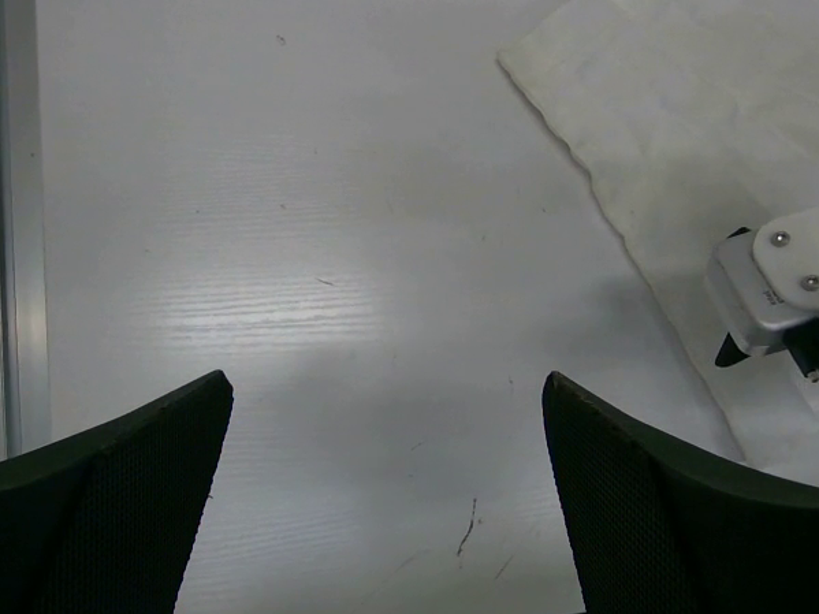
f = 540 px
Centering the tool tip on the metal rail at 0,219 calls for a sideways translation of 256 mm left.
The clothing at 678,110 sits 384 mm from the gripper's fingertips.
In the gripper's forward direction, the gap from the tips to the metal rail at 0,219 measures 183 mm.
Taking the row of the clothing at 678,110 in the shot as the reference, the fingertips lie below it.
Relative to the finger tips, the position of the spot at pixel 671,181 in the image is higher.
